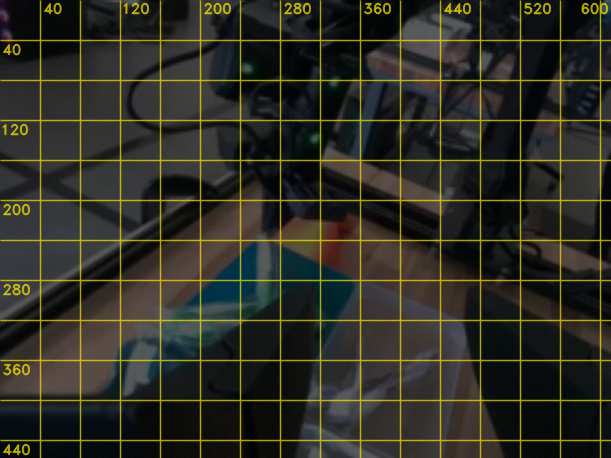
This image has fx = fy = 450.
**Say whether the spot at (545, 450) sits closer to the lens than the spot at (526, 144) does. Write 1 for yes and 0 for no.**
1

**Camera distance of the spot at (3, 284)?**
159 centimetres

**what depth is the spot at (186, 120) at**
290 centimetres

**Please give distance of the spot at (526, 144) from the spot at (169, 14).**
450 centimetres

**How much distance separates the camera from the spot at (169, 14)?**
436 centimetres

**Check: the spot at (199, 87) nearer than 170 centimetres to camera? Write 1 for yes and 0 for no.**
0

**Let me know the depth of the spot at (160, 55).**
372 centimetres

